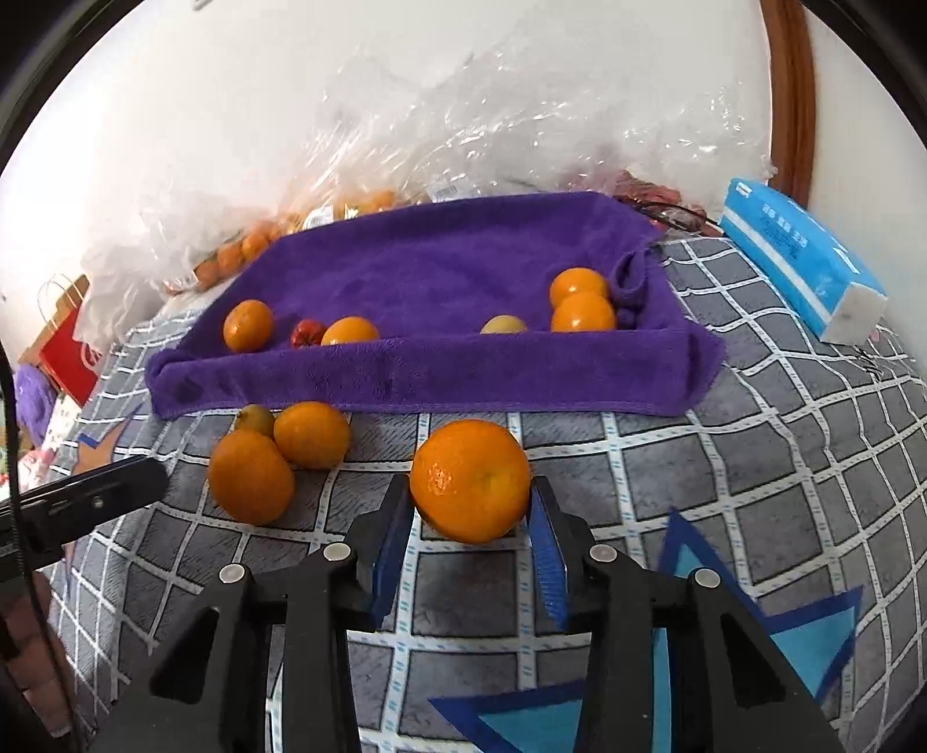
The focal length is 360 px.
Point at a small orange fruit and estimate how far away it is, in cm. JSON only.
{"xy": [471, 471], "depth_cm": 10.1}
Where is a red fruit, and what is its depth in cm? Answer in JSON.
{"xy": [307, 333], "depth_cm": 20.0}
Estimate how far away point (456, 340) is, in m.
0.150
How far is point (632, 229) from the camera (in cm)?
21.8
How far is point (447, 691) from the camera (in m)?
0.086
